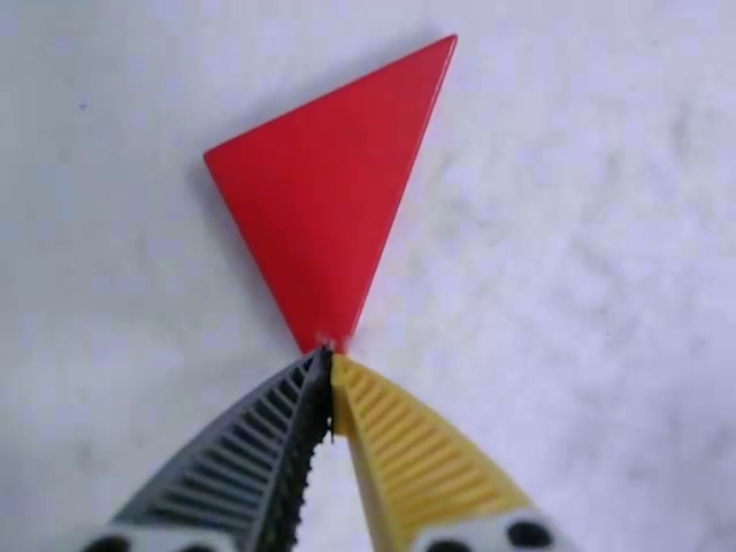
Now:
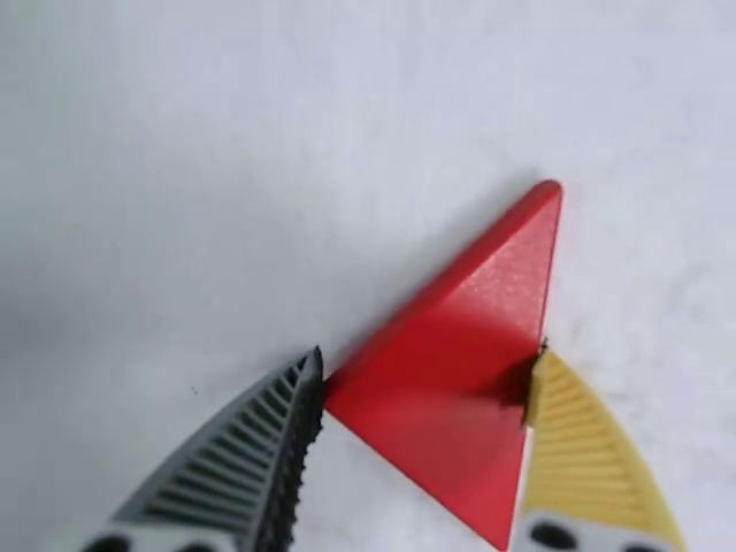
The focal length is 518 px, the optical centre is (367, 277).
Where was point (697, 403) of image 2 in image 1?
[518, 273]
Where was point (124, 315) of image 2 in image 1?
[69, 33]
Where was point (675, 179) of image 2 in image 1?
[535, 67]
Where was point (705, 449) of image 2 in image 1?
[517, 323]
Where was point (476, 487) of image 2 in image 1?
[314, 286]
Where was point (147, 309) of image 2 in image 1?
[91, 34]
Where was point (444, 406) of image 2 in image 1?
[310, 193]
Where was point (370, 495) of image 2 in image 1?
[217, 281]
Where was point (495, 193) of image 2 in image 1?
[402, 31]
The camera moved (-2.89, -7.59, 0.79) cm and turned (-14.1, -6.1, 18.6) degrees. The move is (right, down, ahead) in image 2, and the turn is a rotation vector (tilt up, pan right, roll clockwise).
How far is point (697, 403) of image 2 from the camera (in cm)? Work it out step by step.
In image 1: (518, 273)
Lens distortion: small
Without the rotation = (518, 273) rotated by (14.1, 6.1, -18.6) degrees = (556, 80)
Parallax in y = 80 - 403 = -323 px
Pixels from centre = 80 - 277 = -197 px
Depth = (focal length * move down - pixels from centre * move ahead) / parallax = (518 * (-7.59) - (-197) * 0.79) / (-323) = (-3931.62 - (-155.63)) / (-323) = -3775.99 / (-323) = 11.7 cm
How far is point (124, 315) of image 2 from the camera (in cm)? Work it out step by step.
In image 1: (69, 33)
Lens distortion: small
Without the rotation = (69, 33) rotated by (14.1, 6.1, -18.6) degrees = (19, -6)
Parallax in y = -6 - 315 = -321 px
Pixels from centre = -6 - 277 = -283 px
Depth = (focal length * move down - pixels from centre * move ahead) / parallax = (518 * (-7.59) - (-283) * 0.79) / (-321) = (-3931.62 - (-223.57)) / (-321) = -3708.05 / (-321) = 11.6 cm
